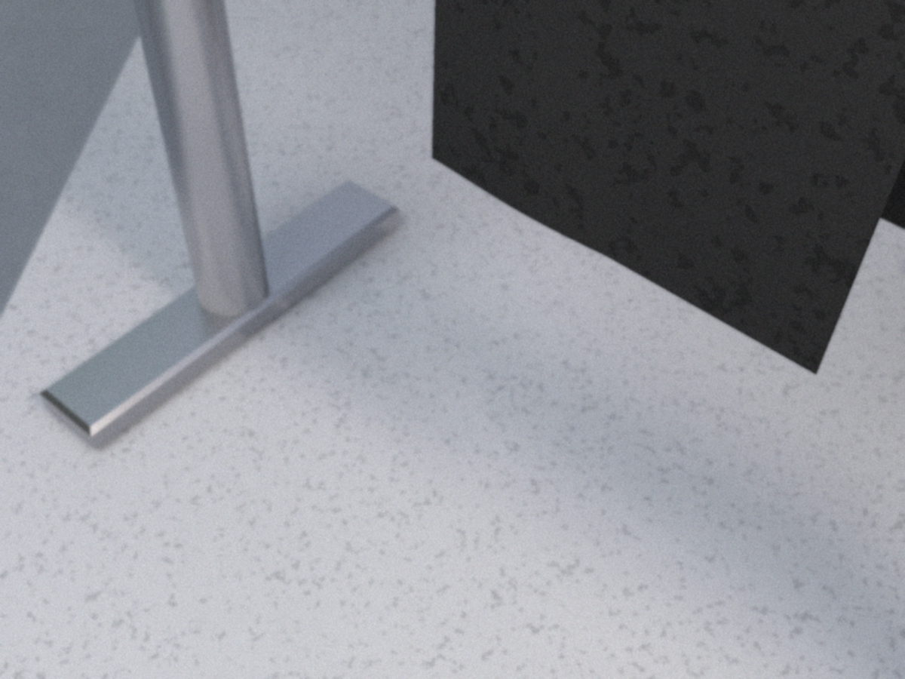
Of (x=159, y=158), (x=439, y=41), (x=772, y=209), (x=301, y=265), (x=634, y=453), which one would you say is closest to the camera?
(x=772, y=209)

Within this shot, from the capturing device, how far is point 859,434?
0.404m

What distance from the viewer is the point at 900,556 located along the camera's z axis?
36.9cm

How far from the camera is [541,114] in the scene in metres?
0.236

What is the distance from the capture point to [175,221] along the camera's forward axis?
0.477 meters

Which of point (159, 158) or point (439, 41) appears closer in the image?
point (439, 41)

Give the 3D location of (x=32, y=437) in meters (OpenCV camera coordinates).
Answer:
(-0.151, 0.035, 0.398)

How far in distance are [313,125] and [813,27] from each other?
366 mm

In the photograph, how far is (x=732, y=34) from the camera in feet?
0.641

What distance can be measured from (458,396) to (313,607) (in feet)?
0.326

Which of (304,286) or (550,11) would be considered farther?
(304,286)

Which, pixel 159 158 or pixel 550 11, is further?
pixel 159 158

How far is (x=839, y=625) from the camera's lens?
0.352m

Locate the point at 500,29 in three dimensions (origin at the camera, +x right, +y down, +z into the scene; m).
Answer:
(0.010, -0.065, 0.231)

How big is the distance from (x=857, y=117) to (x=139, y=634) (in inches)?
10.39

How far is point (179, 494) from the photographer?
382 millimetres

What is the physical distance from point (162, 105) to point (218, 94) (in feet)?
0.062

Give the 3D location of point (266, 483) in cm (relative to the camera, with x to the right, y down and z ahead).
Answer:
(-6.5, 5.0, 38.6)

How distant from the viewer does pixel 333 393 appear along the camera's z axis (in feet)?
1.357

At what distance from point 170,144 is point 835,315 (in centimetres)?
23.5

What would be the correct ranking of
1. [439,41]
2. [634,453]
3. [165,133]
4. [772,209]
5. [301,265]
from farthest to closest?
[301,265]
[634,453]
[165,133]
[439,41]
[772,209]

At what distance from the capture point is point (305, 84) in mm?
547

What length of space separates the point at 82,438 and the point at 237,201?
0.332ft
